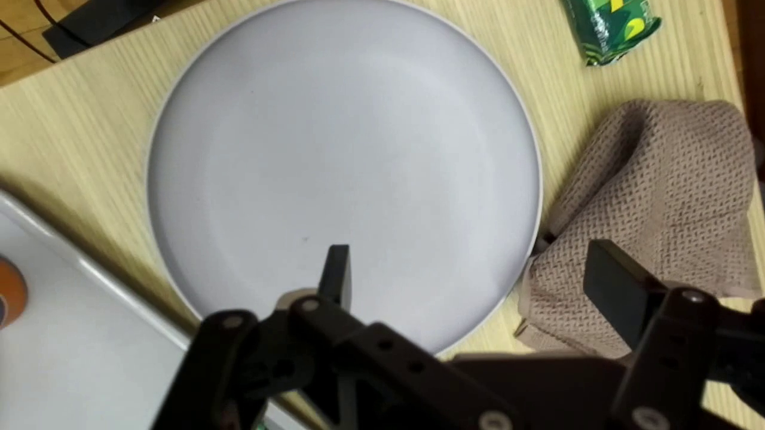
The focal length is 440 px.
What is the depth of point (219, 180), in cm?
29.4
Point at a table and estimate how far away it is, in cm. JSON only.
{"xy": [89, 154], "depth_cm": 28.5}
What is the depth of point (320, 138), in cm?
29.5
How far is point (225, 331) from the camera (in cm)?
10.1
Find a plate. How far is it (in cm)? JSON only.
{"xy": [346, 166], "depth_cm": 30.1}
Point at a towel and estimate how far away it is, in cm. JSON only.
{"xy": [676, 190], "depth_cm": 27.7}
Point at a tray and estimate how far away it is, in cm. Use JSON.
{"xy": [83, 261], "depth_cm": 28.1}
